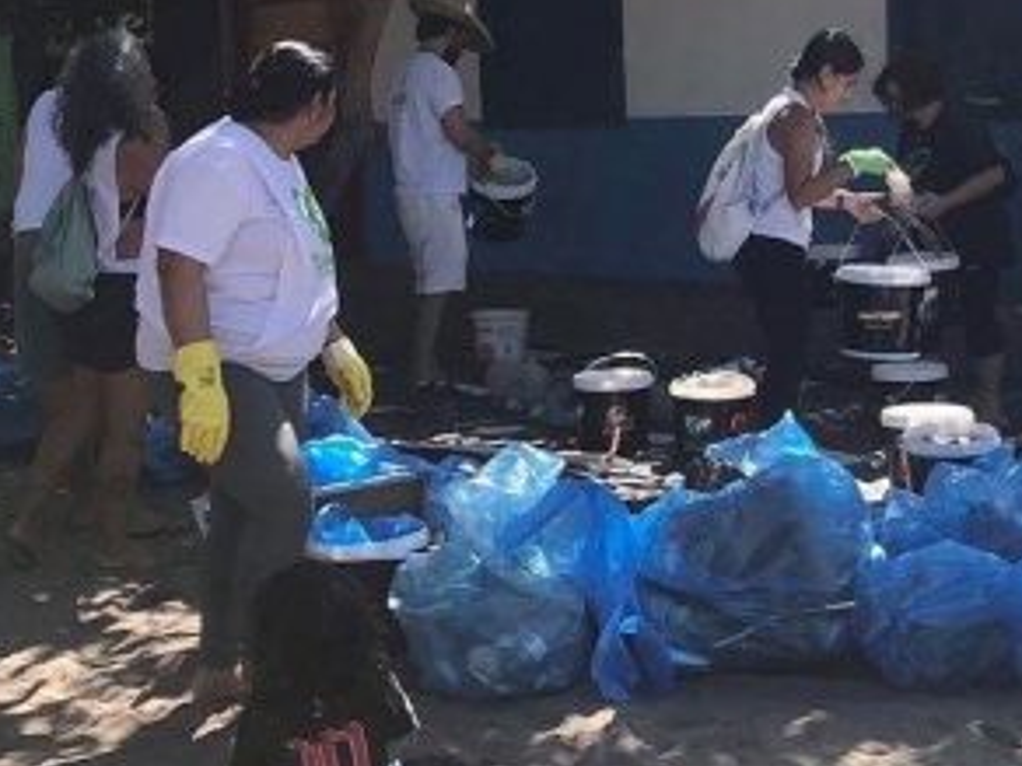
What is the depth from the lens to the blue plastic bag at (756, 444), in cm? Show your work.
Opposite edges: (707, 463), (809, 432)
True size across the line of sight ≈ 32.6 cm
Apparent size = √((809 - 707)² + (463 - 432)²) = 107 px
Focal length ≈ 1790 px
Depth = focal length × true size / apparent size = 1790 × 32.6 / 107 = 545.4 cm
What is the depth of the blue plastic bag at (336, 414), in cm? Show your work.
Opposite edges: (304, 435), (372, 435)
True size across the line of sight ≈ 24.6 cm
Apparent size = 372 - 304 = 68 px
Depth = focal length × true size / apparent size = 1790 × 24.6 / 68 = 647.6 cm
